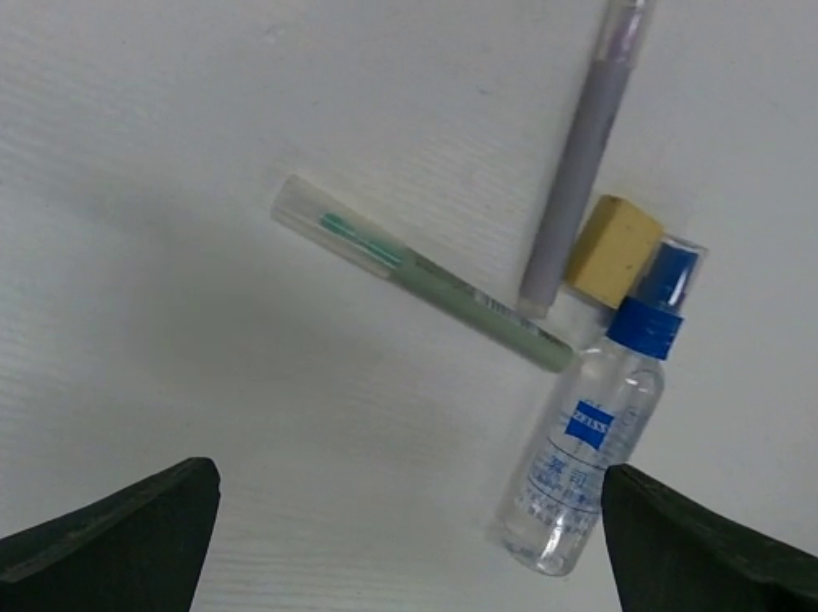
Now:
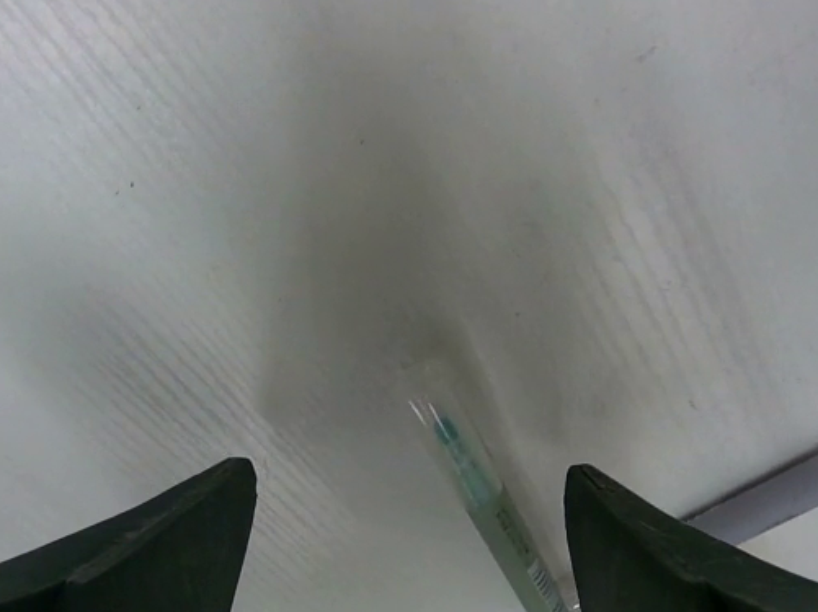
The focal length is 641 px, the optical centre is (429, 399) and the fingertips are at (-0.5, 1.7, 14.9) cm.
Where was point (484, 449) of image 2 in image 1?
[372, 224]
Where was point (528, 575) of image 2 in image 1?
[477, 302]
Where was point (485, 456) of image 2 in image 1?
[376, 228]
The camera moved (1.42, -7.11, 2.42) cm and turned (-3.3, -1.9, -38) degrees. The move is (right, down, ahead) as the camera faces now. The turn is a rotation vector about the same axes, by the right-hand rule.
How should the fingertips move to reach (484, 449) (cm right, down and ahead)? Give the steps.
In image 1: (372, 224)
Lens distortion: small
Corrected for the turn = (372, 224) rotated by (3.3, 1.9, 38) degrees = (525, 195)
Disparity in y = 195 − 449 = -254 px
Pixels from centre = 195 − 399 = -204 px
Depth = (focal length × move down − pixels from centre × move ahead) / disparity = (641 × (-7.11) − (-204) × 2.42) / (-254) = (-4557.51 − (-493.68)) / (-254) = -4063.83 / (-254) = 16.0 cm
Right of the camera = (x − centre x) × depth / focal length = (484 − 429) × 16.0 / 641 = 1.4 cm
Down from the camera = (y − centre y) × depth / focal length = (449 − 399) × 16.0 / 641 = 1.2 cm
Offset = (right, down, depth) − fingertips = (1.4, 1.2, 16.0) − (-0.5, 1.7, 14.9) = (1.9, -0.5, 1.1) cm
Is that point where the fingertips would close? maybe
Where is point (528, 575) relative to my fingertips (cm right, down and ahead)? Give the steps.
In image 1: (477, 302)
Lens distortion: small
Corrected for the turn = (477, 302) rotated by (3.3, 1.9, 38) degrees = (560, 324)
Disparity in y = 324 − 575 = -251 px
Pixels from centre = 324 − 399 = -75 px
Depth = (focal length × move down − pixels from centre × move ahead) / disparity = (641 × (-7.11) − (-75) × 2.42) / (-251) = (-4557.51 − (-181.5)) / (-251) = -4376.01 / (-251) = 17.4 cm
Right of the camera = (x − centre x) × depth / focal length = (528 − 429) × 17.4 / 641 = 2.7 cm
Down from the camera = (y − centre y) × depth / focal length = (575 − 399) × 17.4 / 641 = 4.8 cm
Offset = (right, down, depth) − fingertips = (2.7, 4.8, 17.4) − (-0.5, 1.7, 14.9) = (3.2, 3.1, 2.5) cm
Is that point where the fingertips would close? no
